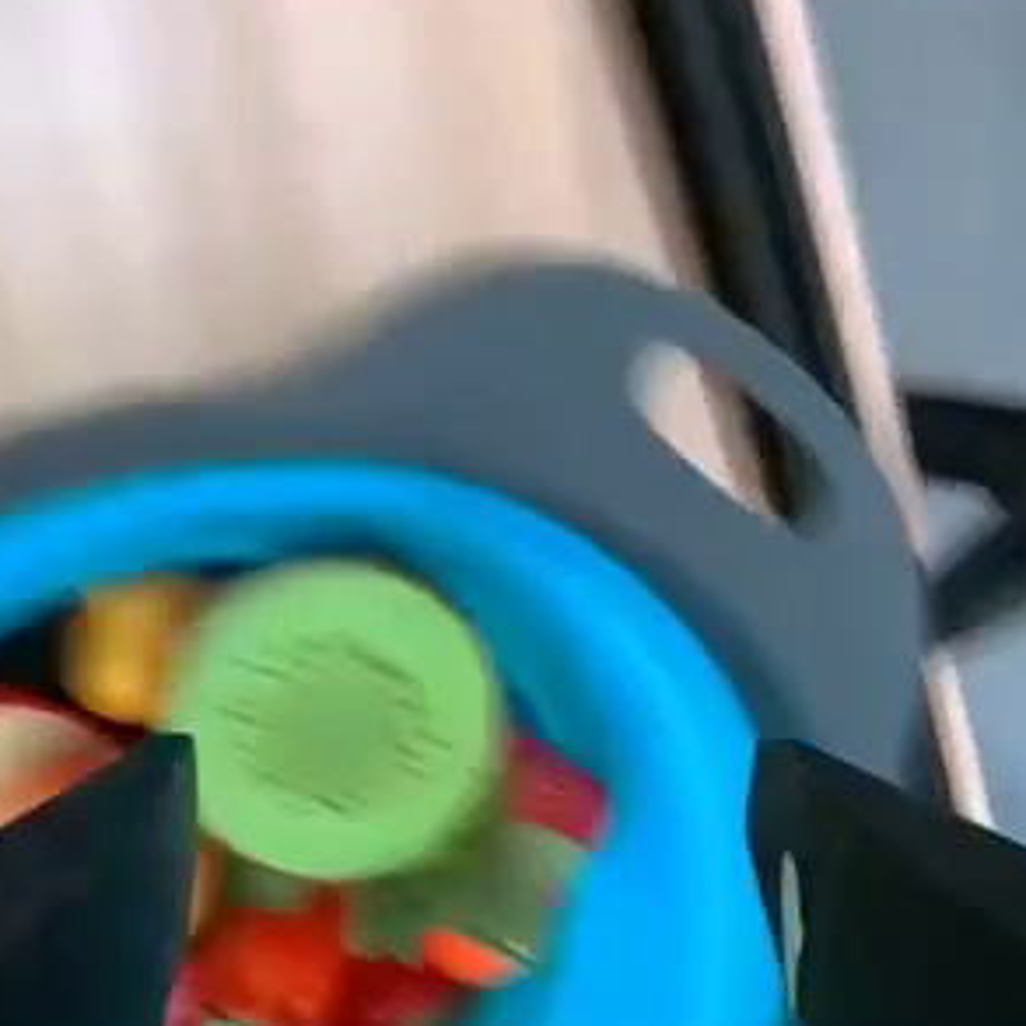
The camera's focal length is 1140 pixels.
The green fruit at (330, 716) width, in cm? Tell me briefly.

Something like 4.7 cm.

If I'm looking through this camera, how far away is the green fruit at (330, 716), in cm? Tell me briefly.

Maybe 15.9 cm.

